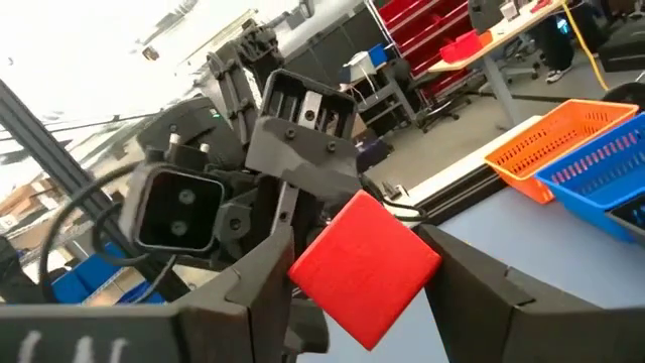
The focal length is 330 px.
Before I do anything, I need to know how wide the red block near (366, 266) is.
Looks like 2.8 centimeters.
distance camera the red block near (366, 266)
It's about 8.4 centimeters away.
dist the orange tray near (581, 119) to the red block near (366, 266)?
About 53.1 centimeters, straight-line.
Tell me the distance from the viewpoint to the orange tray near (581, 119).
46.1 centimeters, roughly.
